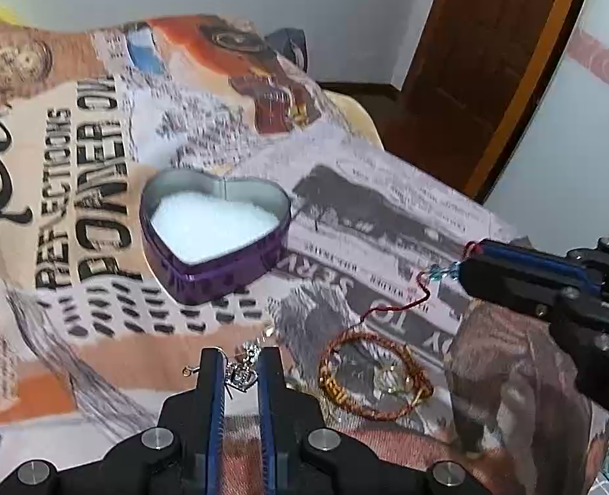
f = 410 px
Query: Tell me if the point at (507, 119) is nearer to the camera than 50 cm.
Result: no
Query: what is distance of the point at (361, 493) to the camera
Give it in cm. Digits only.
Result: 6.5
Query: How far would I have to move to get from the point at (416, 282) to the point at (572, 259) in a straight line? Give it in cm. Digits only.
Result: 13.8
